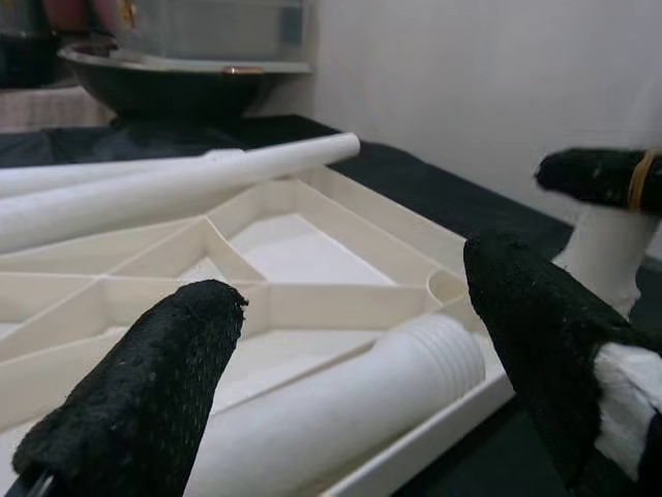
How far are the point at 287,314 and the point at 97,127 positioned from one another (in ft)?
1.722

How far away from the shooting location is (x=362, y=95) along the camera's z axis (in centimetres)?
66.1

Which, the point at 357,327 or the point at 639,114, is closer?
the point at 357,327

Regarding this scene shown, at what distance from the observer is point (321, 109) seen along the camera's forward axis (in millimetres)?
738

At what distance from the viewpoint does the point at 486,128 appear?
0.515m

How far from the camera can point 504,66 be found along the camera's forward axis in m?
0.478

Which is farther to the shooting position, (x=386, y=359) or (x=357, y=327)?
(x=357, y=327)

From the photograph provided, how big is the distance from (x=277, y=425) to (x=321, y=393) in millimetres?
21

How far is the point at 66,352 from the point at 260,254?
0.171 metres

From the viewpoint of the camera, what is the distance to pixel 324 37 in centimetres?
68.7

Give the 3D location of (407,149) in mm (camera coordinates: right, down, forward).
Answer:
(109, -166, 620)

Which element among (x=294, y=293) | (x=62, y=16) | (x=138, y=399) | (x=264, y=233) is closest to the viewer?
(x=138, y=399)

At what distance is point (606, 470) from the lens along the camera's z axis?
0.191 feet

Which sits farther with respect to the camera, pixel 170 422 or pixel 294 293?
pixel 294 293

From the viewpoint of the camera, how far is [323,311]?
10.16 inches

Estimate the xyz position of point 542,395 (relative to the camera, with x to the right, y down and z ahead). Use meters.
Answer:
(0.035, 0.023, 0.070)

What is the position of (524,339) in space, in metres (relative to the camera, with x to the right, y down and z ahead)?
(0.034, 0.014, 0.074)

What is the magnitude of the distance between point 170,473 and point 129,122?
2.263ft

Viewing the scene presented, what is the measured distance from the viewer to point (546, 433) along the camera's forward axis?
0.233ft

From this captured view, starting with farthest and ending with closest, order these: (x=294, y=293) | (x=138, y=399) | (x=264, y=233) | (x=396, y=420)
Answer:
1. (x=264, y=233)
2. (x=294, y=293)
3. (x=396, y=420)
4. (x=138, y=399)

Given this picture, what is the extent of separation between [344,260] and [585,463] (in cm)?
28.7

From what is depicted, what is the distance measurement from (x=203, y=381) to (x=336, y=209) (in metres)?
0.307

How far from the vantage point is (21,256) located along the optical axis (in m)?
0.246
